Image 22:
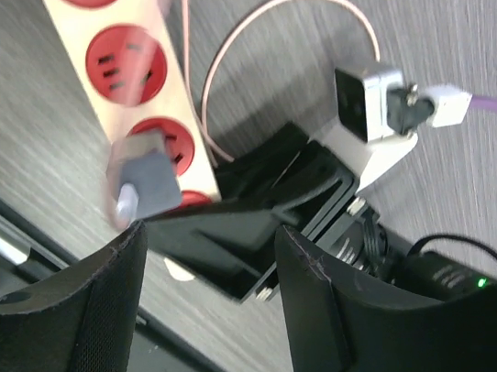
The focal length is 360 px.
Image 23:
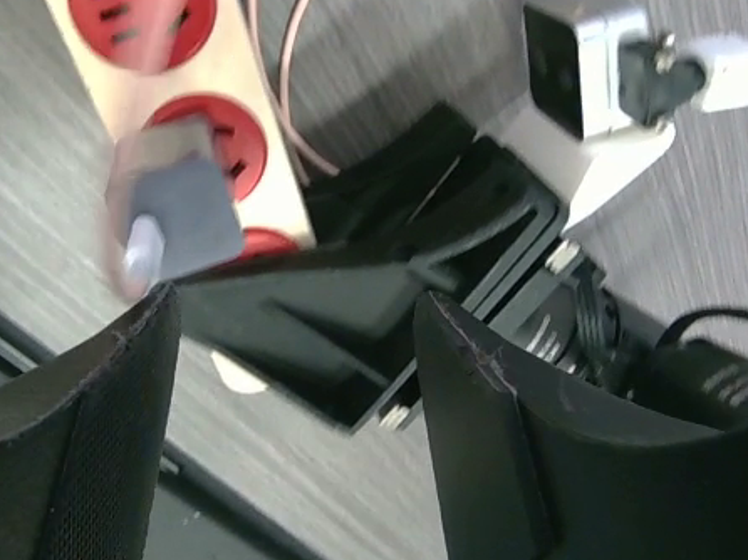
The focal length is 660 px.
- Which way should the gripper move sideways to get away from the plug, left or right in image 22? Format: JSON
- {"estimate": "left"}
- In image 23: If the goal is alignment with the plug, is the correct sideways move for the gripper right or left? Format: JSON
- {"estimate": "right"}
